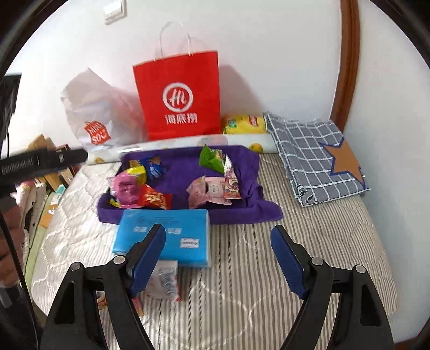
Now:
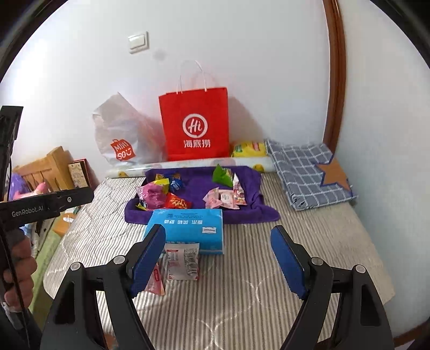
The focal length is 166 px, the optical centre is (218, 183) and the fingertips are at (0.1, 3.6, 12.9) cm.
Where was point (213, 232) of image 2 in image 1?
[195, 246]
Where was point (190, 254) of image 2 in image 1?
[166, 274]
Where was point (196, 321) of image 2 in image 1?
[180, 346]
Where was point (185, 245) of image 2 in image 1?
[160, 261]
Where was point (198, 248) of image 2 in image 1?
[176, 266]
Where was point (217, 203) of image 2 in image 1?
[202, 198]
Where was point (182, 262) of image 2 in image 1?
[158, 282]
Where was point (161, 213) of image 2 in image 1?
[131, 217]
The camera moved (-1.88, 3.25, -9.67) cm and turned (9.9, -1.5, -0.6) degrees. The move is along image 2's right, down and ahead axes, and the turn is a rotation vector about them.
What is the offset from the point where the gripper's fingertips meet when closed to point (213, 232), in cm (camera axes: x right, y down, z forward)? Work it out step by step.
In image 1: (195, 246)
Lens distortion: small
Without the rotation = (195, 246) rotated by (-9.9, 1.5, 0.6) degrees = (197, 281)
Shift in y = 281 - 232 = 49 px
Pixels from centre = 281 - 183 = 98 px
Depth = (focal length · move down - pixels from centre · move ahead) / shift = (166 · 3.25 - 98 · (-9.67)) / 49 = (539.5 - (-947.66)) / 49 = 1487.16 / 49 = 30.4 cm
Right of the camera ≈ -0.9 cm
Down from the camera ≈ 9.2 cm
From the fingertips = (right, down, depth) - fingertips = (-0.9, 9.2, 30.4) - (0.1, 3.6, 12.9) = (-1.0, 5.6, 17.5) cm
If I closed now, would that point be between the fingertips? no
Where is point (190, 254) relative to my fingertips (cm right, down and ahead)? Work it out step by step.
In image 1: (166, 274)
Lens distortion: too large to triangulate
Depth ≈ 27.1 cm
Right of the camera ≈ -4.9 cm
Down from the camera ≈ 12.4 cm
From the fingertips = (right, down, depth) - fingertips = (-4.9, 12.4, 27.1) - (0.1, 3.6, 12.9) = (-5.0, 8.8, 14.2) cm
If I closed now, would that point be between the fingertips? no
